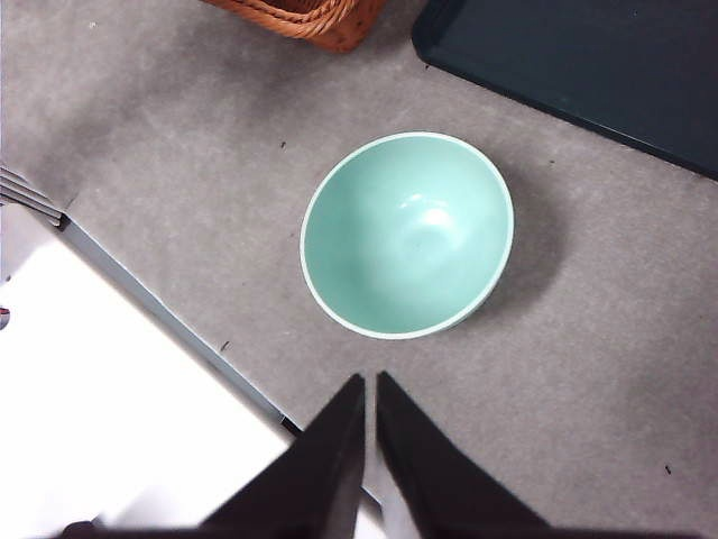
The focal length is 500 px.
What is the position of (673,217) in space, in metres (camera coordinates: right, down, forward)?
(0.169, -0.028, 0.281)

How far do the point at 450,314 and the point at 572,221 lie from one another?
97 millimetres

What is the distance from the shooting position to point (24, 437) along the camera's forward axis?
0.391m

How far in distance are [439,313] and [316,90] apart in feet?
0.695

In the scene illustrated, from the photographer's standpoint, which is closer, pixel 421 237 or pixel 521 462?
pixel 521 462

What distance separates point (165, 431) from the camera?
35.0 centimetres

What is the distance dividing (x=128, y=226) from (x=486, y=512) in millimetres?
416

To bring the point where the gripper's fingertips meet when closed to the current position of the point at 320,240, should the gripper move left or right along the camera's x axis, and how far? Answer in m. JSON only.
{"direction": "left", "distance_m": 0.030}

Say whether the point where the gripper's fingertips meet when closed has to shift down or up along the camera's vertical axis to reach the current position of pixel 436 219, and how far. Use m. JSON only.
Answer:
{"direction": "up", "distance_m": 0.061}

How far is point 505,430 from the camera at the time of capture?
10.97 inches

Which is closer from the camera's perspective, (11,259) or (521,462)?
(521,462)

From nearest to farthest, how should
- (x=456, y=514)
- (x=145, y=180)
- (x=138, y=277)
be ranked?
(x=456, y=514) < (x=138, y=277) < (x=145, y=180)

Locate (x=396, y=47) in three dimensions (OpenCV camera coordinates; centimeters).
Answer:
(2.1, -16.5, 38.0)

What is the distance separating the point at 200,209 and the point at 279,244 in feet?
0.267

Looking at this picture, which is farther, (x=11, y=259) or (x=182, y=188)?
(x=11, y=259)

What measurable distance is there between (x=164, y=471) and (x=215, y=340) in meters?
0.091

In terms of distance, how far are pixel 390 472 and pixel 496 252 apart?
7.82 inches

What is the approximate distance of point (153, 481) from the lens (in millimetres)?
343

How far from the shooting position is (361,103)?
14.81 inches

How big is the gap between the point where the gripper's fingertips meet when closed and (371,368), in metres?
0.195

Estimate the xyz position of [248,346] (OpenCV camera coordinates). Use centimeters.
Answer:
(-8.2, 5.4, 34.8)

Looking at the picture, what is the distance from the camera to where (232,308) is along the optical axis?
14.25 inches

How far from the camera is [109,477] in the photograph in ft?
1.164

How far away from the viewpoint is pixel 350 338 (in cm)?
32.7

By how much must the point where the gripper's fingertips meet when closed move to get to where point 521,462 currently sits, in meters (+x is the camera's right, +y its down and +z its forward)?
(0.081, 0.074, 0.148)

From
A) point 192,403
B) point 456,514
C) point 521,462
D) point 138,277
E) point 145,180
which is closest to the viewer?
point 456,514

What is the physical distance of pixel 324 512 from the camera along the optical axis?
71mm
